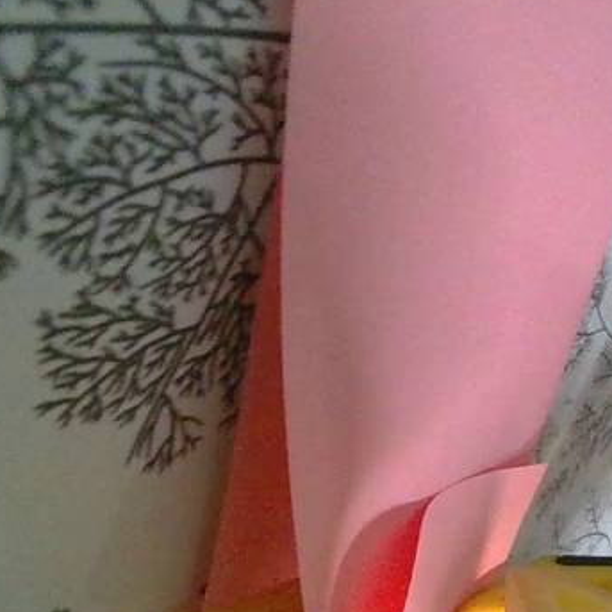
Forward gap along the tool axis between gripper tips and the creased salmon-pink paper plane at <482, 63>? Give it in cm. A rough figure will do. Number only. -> 3
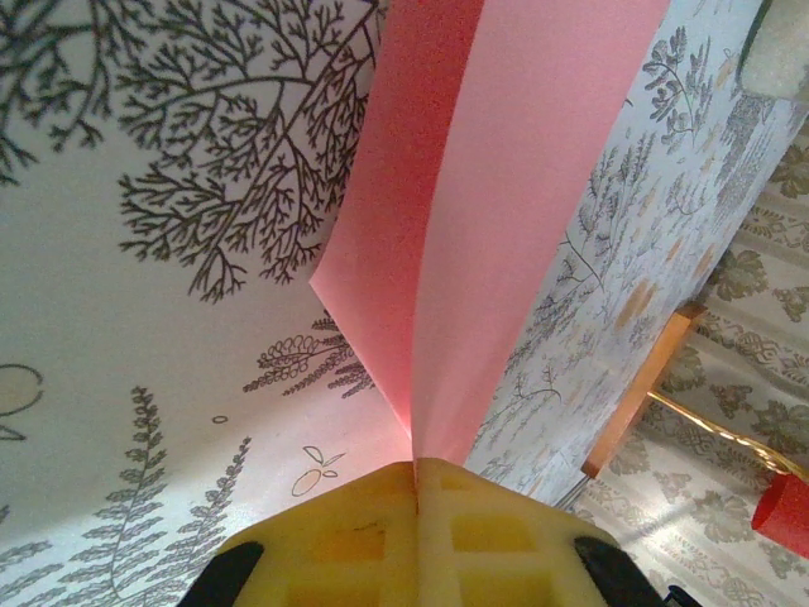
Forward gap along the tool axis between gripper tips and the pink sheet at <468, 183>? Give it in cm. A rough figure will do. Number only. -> 3
